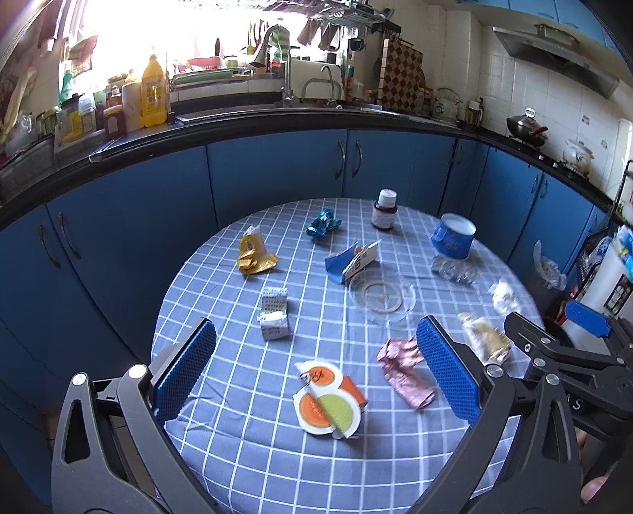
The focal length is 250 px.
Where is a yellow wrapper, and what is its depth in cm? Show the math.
Pixel: (253, 253)
Edges: (236, 262), (265, 245)
Span in pixels = sqrt((265 - 236)^2 + (262 - 245)^2) = 34 px
Real span: about 5.0 cm
Depth = focal length * real span / span in pixels = 250 * 5.0 / 34 = 36.8 cm
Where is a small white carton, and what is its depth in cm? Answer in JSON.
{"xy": [273, 314], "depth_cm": 26.5}
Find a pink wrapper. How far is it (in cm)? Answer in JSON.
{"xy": [404, 372], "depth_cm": 21.8}
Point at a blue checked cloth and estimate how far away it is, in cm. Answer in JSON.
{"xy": [222, 356], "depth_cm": 23.1}
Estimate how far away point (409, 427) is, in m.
0.18
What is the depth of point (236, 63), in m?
0.74
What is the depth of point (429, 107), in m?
1.36
